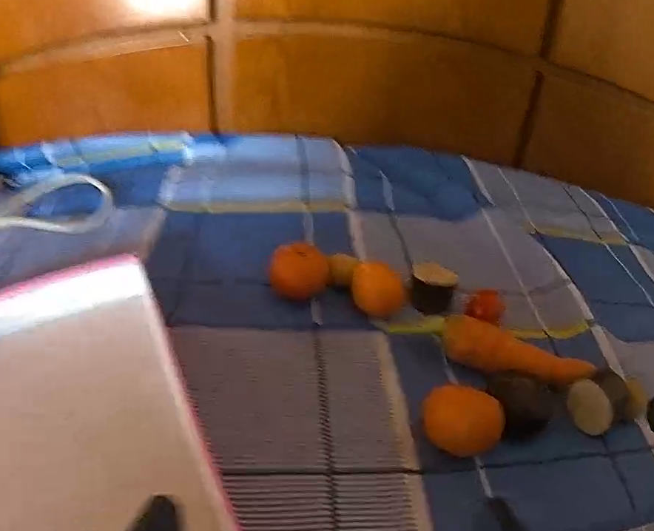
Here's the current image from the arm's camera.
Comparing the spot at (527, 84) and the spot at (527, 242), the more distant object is the spot at (527, 84).
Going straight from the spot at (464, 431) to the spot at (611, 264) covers 12.9 inches.
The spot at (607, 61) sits 19.4 inches from the camera.
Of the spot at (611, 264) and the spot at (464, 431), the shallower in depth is the spot at (464, 431).
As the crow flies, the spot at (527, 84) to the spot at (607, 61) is 5.3 inches.
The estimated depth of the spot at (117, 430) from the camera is 7.9 inches.
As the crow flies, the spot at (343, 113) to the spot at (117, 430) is 17.2 inches.
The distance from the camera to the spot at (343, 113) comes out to 20.7 inches.
